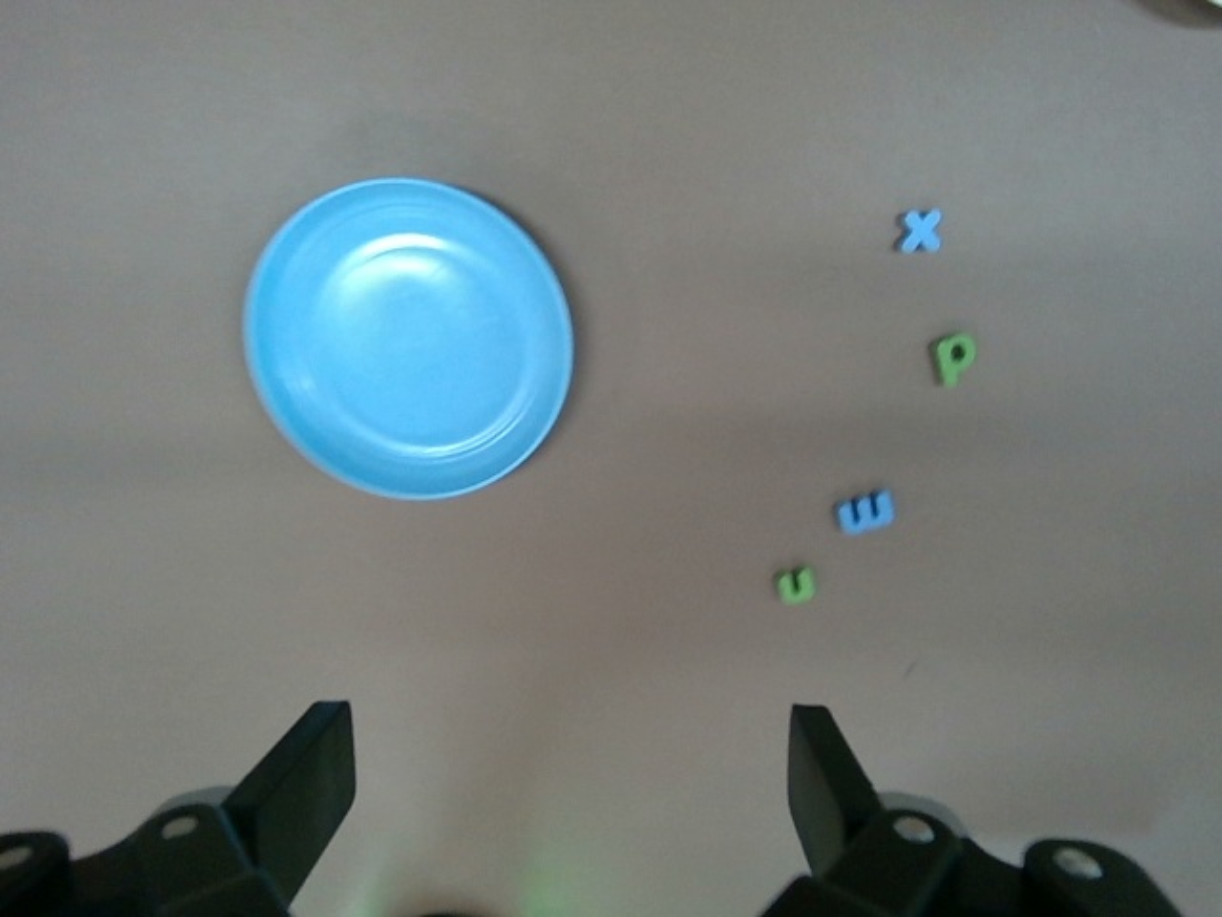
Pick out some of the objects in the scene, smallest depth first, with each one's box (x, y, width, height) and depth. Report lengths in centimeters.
blue letter x: [899, 210, 42, 44], 46.3 cm
blue plate: [244, 180, 329, 319], 47.6 cm
blue letter w: [836, 489, 59, 46], 52.5 cm

